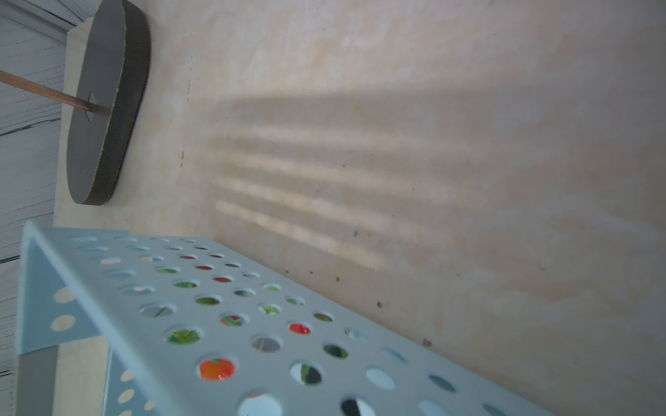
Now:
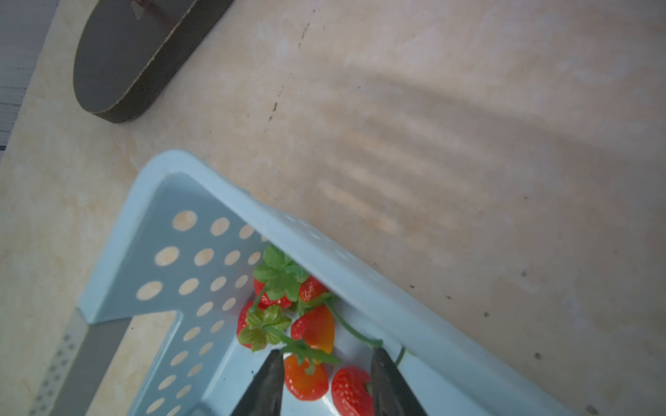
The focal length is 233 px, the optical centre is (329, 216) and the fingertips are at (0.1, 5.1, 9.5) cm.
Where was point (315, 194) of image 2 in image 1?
[216, 215]
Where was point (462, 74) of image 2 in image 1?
[284, 78]
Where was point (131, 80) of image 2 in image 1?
[94, 170]
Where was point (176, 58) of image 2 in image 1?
[120, 142]
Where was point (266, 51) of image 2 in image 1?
[170, 113]
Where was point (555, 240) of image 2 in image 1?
[370, 195]
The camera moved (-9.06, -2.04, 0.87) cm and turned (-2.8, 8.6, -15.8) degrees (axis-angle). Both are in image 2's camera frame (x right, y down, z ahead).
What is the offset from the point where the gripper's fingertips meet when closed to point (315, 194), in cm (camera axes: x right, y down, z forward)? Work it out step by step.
Same point in image 1: (216, 215)
Lens distortion: small
Corrected for the turn = (216, 215) rotated by (2.8, -8.6, 15.8) degrees = (176, 164)
Shift in x = 176 - 315 = -139 px
Pixels from centre = 176 - 329 = -153 px
Depth = (focal length · move right - pixels from centre · move ahead) / shift = (233 · (-9.06) - (-153) · 0.87) / (-139) = (-2110.98 - (-133.11)) / (-139) = -1977.87 / (-139) = 14.2 cm
Right of the camera ≈ -0.8 cm
Down from the camera ≈ -1.2 cm
From the fingertips = (right, down, depth) - fingertips = (-0.8, -1.2, 14.2) - (0.1, 5.1, 9.5) = (-0.9, -6.3, 4.7) cm
Between the fingers? no
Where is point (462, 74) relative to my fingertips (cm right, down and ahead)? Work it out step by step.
Same point in image 1: (284, 78)
Lens distortion: small
Corrected for the turn = (284, 78) rotated by (2.8, -8.6, 15.8) degrees = (289, 45)
Shift in x = 289 - 462 = -173 px
Pixels from centre = 289 - 329 = -40 px
Depth = (focal length · move right - pixels from centre · move ahead) / shift = (233 · (-9.06) - (-40) · 0.87) / (-173) = (-2110.98 - (-34.8)) / (-173) = -2076.18 / (-173) = 12.0 cm
Right of the camera ≈ 6.9 cm
Down from the camera ≈ -6.9 cm
From the fingertips = (right, down, depth) - fingertips = (6.9, -6.9, 12.0) - (0.1, 5.1, 9.5) = (6.8, -12.0, 2.5) cm
Between the fingers? no
